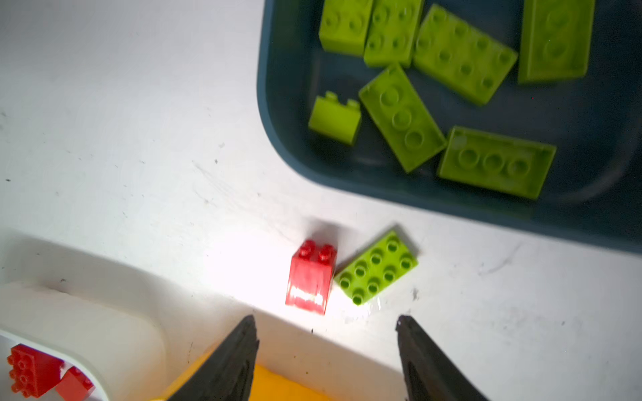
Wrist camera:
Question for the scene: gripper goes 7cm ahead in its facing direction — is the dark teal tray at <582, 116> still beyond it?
Yes.
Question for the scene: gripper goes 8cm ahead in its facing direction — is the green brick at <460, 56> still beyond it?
Yes.
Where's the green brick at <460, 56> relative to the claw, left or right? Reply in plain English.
The lateral correction needed for the green brick at <460, 56> is to the right.
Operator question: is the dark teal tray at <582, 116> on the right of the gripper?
Yes.
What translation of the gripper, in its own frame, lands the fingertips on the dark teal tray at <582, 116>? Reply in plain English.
The TCP reaches the dark teal tray at <582, 116> after a tool-frame translation of 17.5cm to the right, 6.6cm up and 9.5cm forward.
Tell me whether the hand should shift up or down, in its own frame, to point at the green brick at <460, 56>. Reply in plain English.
In the tool frame, pointing straight at the green brick at <460, 56> requires the gripper to move up.
